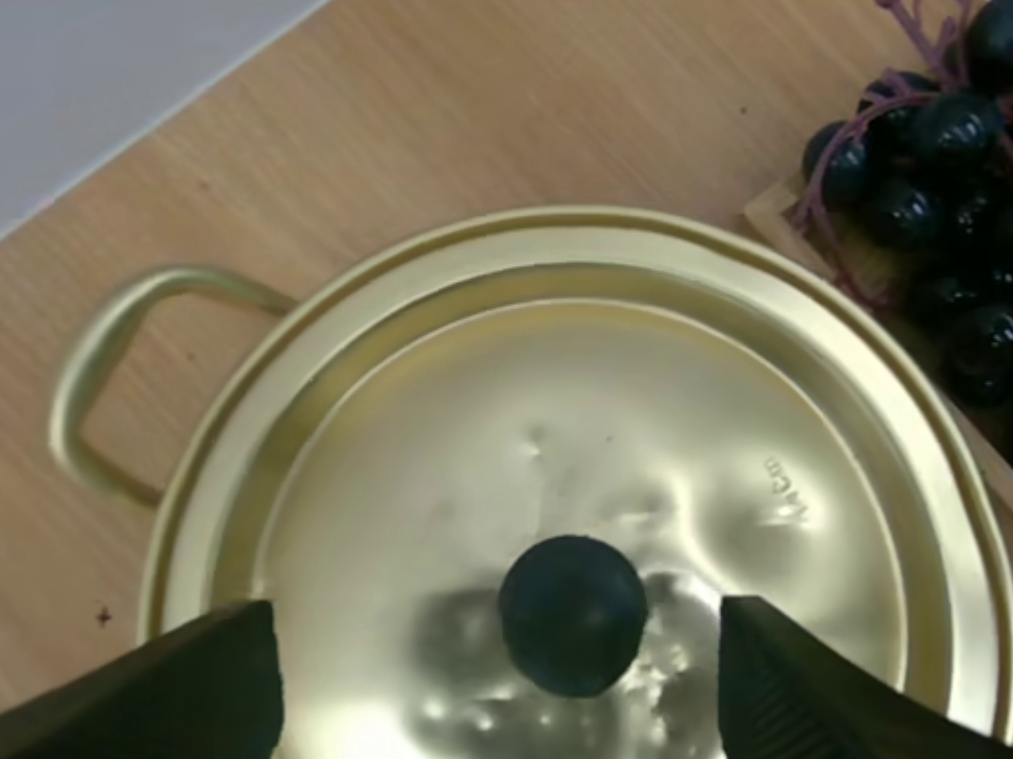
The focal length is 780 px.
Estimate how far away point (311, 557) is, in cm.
15.9
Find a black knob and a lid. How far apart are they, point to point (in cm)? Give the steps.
Black knob: pixel (571, 613), depth ≈ 12.4 cm
Lid: pixel (627, 423), depth ≈ 16.0 cm
Difference across the image ≈ 3.3 cm
Depth difference = 16.0 - 12.4 = 3.6 cm
Distance = √(difference across the image² + depth difference²) = √(3.3² + 3.6²) = 4.9 cm
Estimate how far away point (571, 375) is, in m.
0.163
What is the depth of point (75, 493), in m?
0.229
